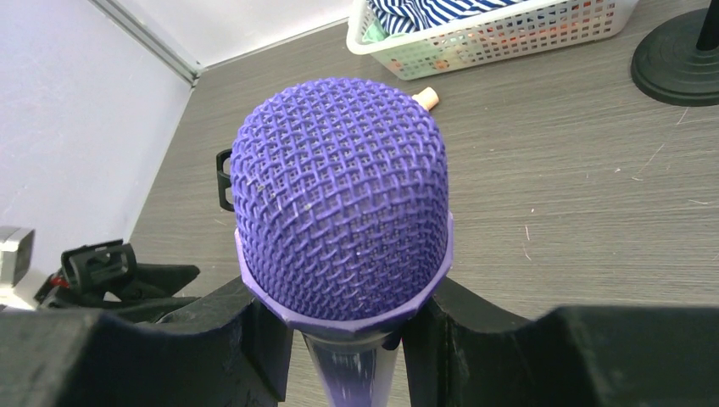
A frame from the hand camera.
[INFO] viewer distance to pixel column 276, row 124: 7.4cm
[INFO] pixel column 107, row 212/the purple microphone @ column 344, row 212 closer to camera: the purple microphone @ column 344, row 212
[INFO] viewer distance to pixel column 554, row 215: 36.8cm
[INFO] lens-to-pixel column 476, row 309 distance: 8.1cm
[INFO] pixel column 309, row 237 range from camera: 7.0cm
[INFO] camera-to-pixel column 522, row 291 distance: 35.3cm
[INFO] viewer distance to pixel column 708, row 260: 29.8cm
